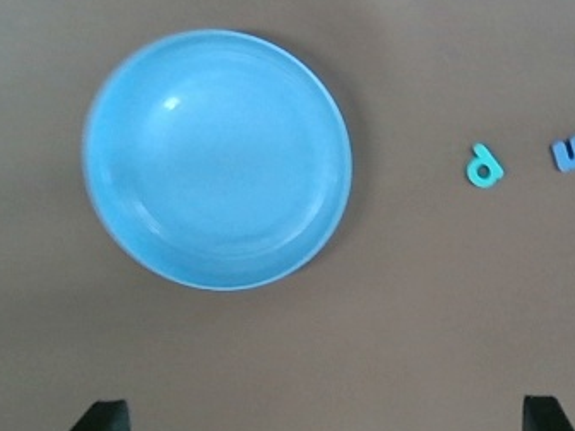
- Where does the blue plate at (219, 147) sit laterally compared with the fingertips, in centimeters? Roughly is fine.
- 11 centimeters to the left
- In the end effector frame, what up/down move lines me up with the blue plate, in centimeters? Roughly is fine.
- 4 centimeters up
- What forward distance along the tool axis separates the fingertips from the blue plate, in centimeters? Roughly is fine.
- 35 centimeters
